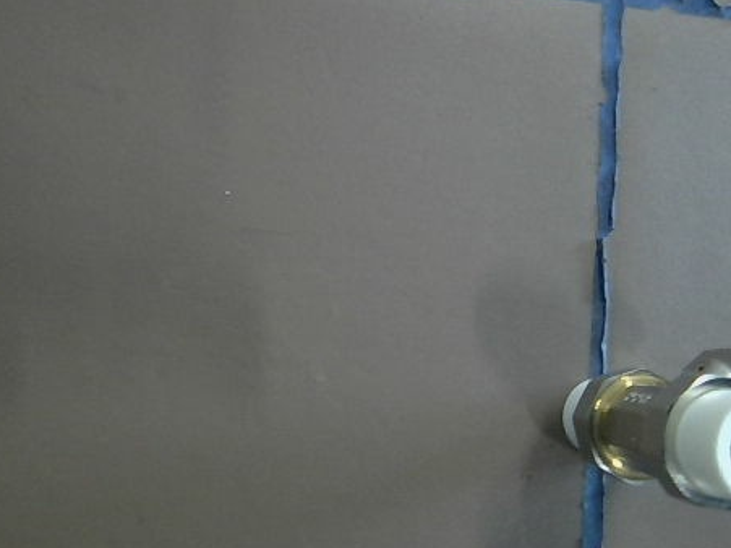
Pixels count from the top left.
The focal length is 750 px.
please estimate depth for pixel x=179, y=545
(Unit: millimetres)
roughly 280 millimetres
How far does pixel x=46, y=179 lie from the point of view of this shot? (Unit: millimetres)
roughly 285 millimetres
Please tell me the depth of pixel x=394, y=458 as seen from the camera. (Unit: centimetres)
roughly 29.5 centimetres
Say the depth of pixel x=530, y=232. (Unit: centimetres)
roughly 31.2 centimetres
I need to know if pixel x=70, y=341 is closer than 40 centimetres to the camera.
yep
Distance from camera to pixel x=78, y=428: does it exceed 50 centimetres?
nope
